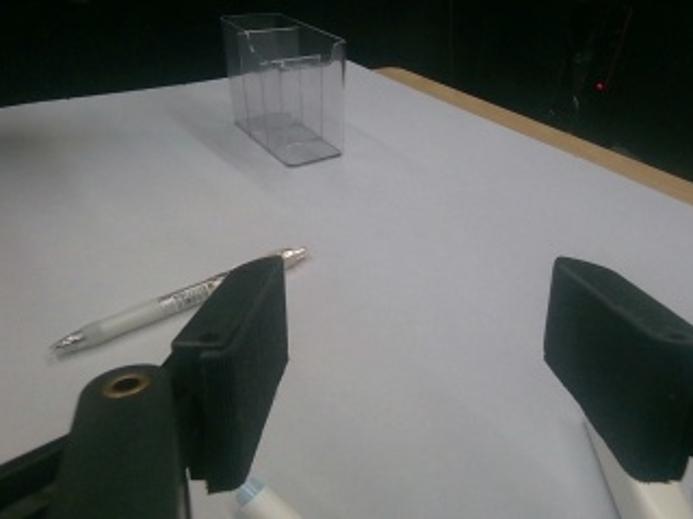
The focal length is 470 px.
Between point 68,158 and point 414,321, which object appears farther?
point 68,158

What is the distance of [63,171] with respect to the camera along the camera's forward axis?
39.9 cm

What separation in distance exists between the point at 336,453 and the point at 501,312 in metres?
0.133

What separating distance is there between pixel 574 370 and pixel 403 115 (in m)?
0.489

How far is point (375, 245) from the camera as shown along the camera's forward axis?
0.330m

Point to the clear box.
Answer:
(286, 87)

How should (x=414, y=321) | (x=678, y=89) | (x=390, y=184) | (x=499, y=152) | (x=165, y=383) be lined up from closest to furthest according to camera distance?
1. (x=165, y=383)
2. (x=414, y=321)
3. (x=390, y=184)
4. (x=499, y=152)
5. (x=678, y=89)

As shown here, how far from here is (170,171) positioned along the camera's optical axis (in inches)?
16.01

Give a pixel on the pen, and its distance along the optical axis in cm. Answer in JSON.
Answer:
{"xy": [176, 299], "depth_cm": 26.8}

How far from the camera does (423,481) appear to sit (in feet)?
0.638

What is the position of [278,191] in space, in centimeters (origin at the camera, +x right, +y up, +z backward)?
(-5.5, 5.6, -38.7)

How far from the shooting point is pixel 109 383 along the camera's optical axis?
6.5 centimetres

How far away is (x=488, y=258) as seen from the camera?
322mm

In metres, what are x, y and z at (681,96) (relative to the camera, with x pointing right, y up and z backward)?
(1.210, 0.592, -1.639)

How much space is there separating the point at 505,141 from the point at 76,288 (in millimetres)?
411

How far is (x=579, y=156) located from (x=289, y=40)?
12.75 inches

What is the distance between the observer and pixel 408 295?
289mm

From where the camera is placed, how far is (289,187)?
392 mm

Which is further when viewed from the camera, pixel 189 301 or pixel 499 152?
pixel 499 152
